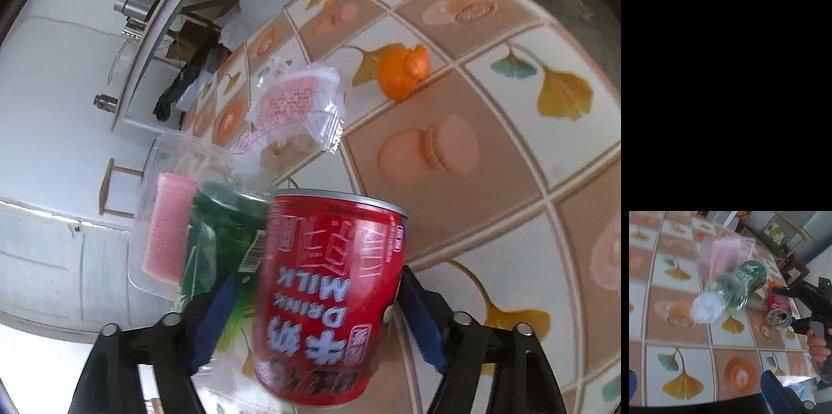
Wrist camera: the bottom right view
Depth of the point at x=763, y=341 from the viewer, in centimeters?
Looks like 30.2 cm.
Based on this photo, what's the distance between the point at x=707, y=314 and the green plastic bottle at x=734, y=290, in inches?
Roughly 2.4 in in a straight line.
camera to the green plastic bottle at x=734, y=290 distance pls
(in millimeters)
I'd say 228 mm.
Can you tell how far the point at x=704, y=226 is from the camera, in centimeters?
Somewhere near 47.7 cm.
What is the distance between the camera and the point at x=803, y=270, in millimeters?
Somewhere near 1496 mm.
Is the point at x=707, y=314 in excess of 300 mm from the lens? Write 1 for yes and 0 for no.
0
